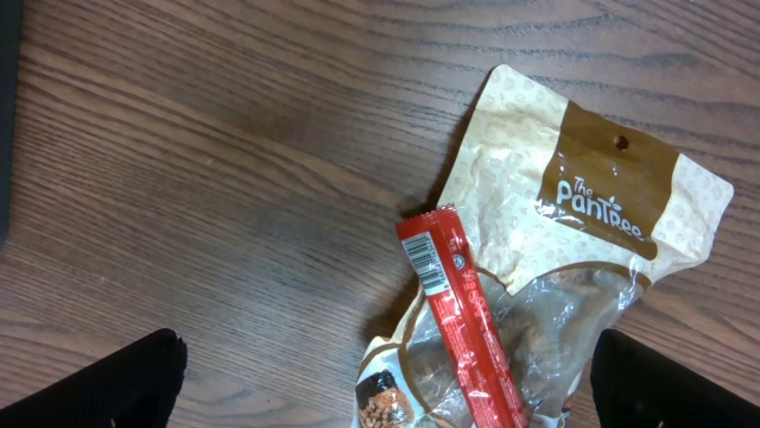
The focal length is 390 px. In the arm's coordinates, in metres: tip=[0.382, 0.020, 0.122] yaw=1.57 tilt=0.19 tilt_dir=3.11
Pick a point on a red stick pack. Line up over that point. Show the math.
Red stick pack: pixel (431, 233)
Going straight down, the gripper lands at: (379, 216)
Gap right in the image ≈ 0.028 m
Gap up in the image ≈ -0.004 m
Image right, in the arm's axes = (cos(yaw), sin(yaw)) = (cos(1.57), sin(1.57)) = (0.001, 1.000)
Image up, in the arm's axes = (-sin(yaw), cos(yaw)) = (-1.000, 0.001)
Move = gap right × image right + gap up × image up = 0.028 × (0.001, 1.000) + (-0.004) × (-1.000, 0.001) = (0.004, 0.028) m
Target = tip + move = (0.382, 0.020) + (0.004, 0.028) = (0.386, 0.048) m
Distance to move = √(0.004² + 0.028²) = 0.028 m
Lined up to begin with (within 0.02 m)? 0.028 ≥ 0.02, so no
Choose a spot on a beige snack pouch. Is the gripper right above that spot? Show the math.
Beige snack pouch: pixel (589, 207)
Going straight down, the gripper lands at: (379, 216)
Gap right in the image ≈ 0.105 m
Gap up in the image ≈ 0.012 m
Image right, in the arm's axes = (cos(yaw), sin(yaw)) = (cos(1.57), sin(1.57)) = (0.001, 1.000)
Image up, in the arm's axes = (-sin(yaw), cos(yaw)) = (-1.000, 0.001)
Move = gap right × image right + gap up × image up = 0.105 × (0.001, 1.000) + 0.012 × (-1.000, 0.001) = (-0.012, 0.105) m
Target = tip + move = (0.382, 0.020) + (-0.012, 0.105) = (0.370, 0.125) m
Distance to move = √((-0.012)² + 0.105²) = 0.106 m
Lined up (within 0.02 m)? 0.106 ≥ 0.02, so no
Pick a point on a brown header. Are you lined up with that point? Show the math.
Brown header: pixel (608, 174)
Going straight down, the gripper lands at: (379, 216)
Gap right in the image ≈ 0.116 m
Gap up in the image ≈ 0.028 m
Image right, in the arm's axes = (cos(yaw), sin(yaw)) = (cos(1.57), sin(1.57)) = (0.001, 1.000)
Image up, in the arm's axes = (-sin(yaw), cos(yaw)) = (-1.000, 0.001)
Move = gap right × image right + gap up × image up = 0.116 × (0.001, 1.000) + 0.028 × (-1.000, 0.001) = (-0.028, 0.116) m
Target = tip + move = (0.382, 0.020) + (-0.028, 0.116) = (0.354, 0.136) m
Distance to move = √((-0.028)² + 0.116²) = 0.119 m
Lined up (within 0.02 m)? 0.119 ≥ 0.02, so no
